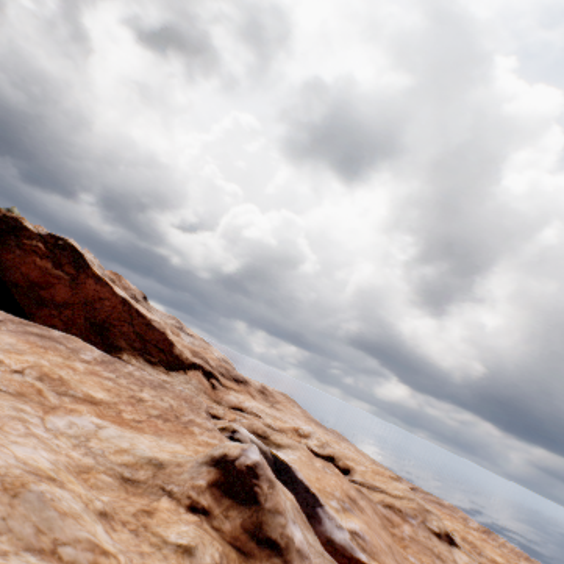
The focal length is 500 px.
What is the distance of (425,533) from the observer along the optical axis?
34440 mm

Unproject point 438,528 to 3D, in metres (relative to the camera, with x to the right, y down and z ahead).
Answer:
(10.96, 17.92, 36.12)

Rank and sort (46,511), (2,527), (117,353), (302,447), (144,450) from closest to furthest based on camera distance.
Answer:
(2,527), (46,511), (144,450), (302,447), (117,353)

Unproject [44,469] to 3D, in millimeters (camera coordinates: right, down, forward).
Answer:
(-6989, 5540, 13486)

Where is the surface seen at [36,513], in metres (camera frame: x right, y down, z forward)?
(-5.76, 5.44, 10.66)

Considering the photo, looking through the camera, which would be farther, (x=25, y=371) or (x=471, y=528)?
(x=471, y=528)

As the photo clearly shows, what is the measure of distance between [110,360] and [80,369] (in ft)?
11.0

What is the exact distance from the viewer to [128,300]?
45675 mm

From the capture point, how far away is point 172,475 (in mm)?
18210

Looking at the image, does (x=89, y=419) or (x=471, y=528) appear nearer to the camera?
(x=89, y=419)

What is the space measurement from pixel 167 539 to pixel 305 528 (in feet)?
29.4

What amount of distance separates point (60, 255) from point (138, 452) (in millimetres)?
30860

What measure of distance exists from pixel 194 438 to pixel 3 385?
376 inches

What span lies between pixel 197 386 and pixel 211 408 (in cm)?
662

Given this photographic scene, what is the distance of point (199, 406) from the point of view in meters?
28.9

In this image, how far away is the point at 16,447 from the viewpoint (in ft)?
46.4

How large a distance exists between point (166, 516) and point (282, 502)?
16.2 feet

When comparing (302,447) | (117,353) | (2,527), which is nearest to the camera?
(2,527)

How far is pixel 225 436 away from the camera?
2666 cm

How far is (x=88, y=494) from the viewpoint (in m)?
14.2

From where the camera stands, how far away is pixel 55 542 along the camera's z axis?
10.3 metres

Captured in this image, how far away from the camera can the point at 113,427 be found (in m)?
22.0

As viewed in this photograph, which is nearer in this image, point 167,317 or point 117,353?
point 117,353
